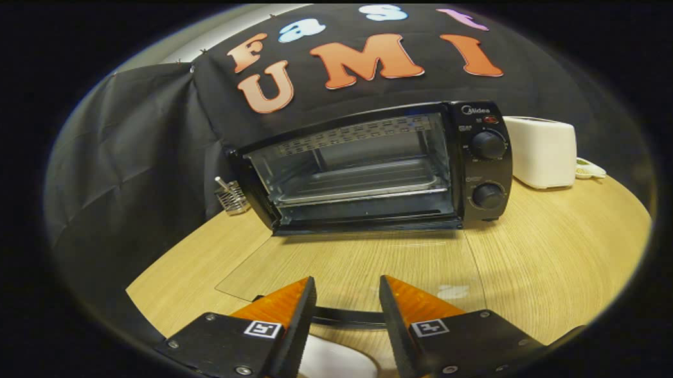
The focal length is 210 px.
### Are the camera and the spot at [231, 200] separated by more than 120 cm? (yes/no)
no

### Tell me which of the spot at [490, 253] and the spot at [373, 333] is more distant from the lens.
the spot at [490, 253]

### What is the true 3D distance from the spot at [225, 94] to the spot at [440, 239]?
109.3 cm

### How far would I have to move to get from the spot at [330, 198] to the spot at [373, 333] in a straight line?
21.1 cm

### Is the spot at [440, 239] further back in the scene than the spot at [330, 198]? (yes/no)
no

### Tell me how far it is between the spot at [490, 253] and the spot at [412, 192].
13.5 cm

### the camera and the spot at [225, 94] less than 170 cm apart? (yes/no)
yes

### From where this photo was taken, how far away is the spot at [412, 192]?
25.4 cm

